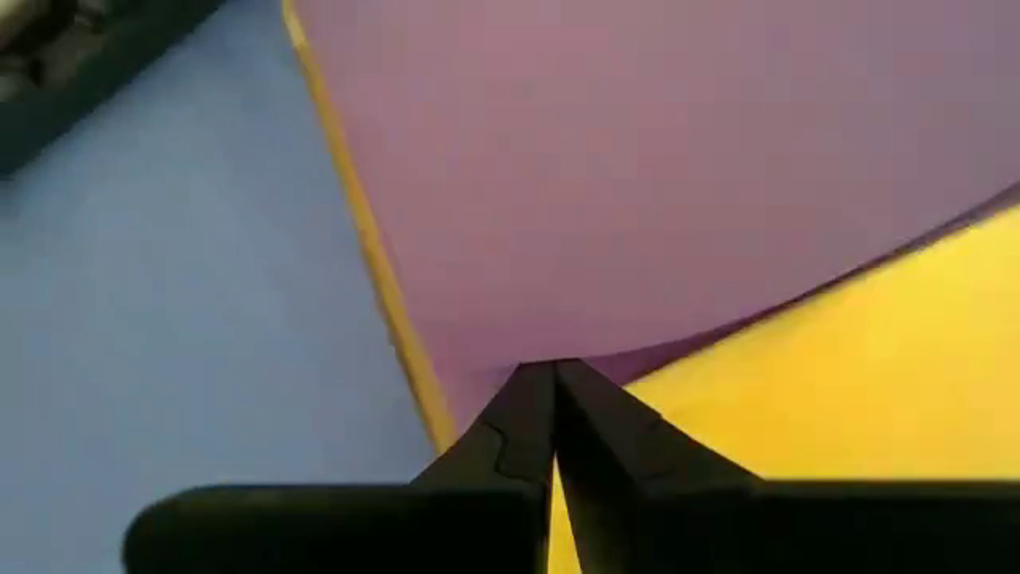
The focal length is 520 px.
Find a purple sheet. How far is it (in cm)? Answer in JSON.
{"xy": [643, 160], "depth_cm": 14.5}
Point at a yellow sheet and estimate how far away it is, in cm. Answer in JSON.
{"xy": [863, 399], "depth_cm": 11.4}
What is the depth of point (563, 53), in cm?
16.2
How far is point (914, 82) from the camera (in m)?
0.126
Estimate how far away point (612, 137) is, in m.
0.149
